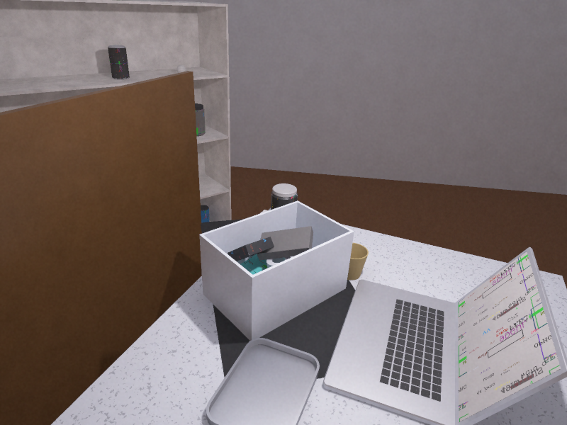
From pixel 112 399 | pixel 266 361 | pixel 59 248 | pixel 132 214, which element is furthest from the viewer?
pixel 132 214

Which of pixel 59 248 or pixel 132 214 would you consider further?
pixel 132 214

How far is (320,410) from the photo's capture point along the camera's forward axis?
2.391 ft

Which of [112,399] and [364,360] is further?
[364,360]

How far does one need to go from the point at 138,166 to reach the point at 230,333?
0.589 m

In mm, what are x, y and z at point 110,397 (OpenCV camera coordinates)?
(-313, 334, 734)

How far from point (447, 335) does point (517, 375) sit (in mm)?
242

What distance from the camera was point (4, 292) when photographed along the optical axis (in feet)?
2.883

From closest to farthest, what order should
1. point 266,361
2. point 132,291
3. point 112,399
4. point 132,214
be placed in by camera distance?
point 112,399
point 266,361
point 132,214
point 132,291

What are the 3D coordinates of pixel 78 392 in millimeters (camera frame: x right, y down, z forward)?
(-586, 515, 1160)

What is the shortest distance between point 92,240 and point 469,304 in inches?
37.69

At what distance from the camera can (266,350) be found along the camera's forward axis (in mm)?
841

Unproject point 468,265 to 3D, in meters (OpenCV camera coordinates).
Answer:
(0.527, 0.153, 1.158)

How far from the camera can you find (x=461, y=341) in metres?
0.856

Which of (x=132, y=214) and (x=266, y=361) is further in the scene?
(x=132, y=214)

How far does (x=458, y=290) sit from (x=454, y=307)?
9.3 centimetres

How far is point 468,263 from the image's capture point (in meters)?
1.171

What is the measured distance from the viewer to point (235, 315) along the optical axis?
0.889 metres

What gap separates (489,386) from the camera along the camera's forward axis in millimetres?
692

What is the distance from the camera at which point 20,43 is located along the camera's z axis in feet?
4.965

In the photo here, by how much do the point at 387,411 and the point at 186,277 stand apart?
1.022 meters

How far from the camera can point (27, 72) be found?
1561mm

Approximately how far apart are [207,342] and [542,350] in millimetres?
613
